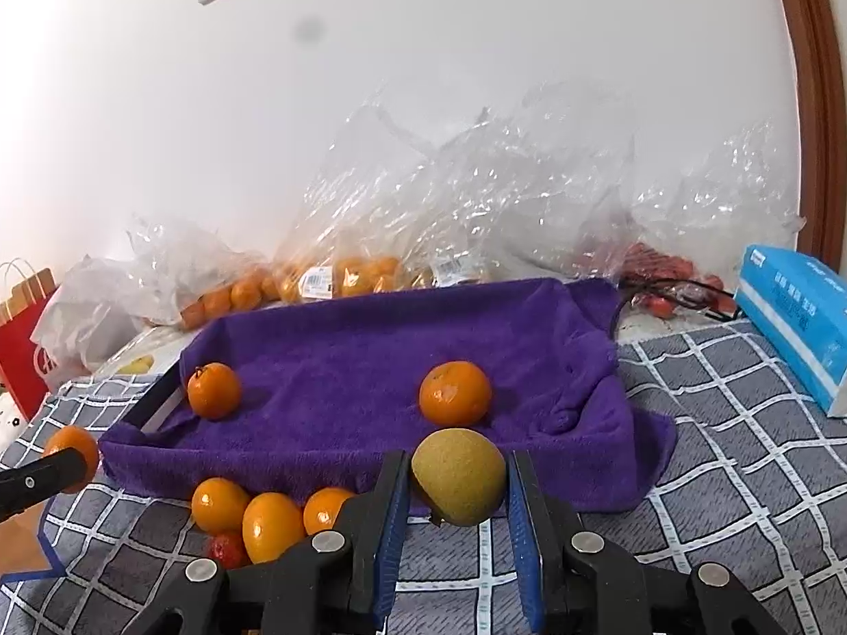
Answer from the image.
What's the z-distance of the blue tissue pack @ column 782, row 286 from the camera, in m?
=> 0.238 m
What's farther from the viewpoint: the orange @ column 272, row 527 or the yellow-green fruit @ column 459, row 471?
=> the orange
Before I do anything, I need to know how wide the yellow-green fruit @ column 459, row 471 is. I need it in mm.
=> 24 mm
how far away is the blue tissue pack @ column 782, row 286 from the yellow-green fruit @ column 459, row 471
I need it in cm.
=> 28.1 cm
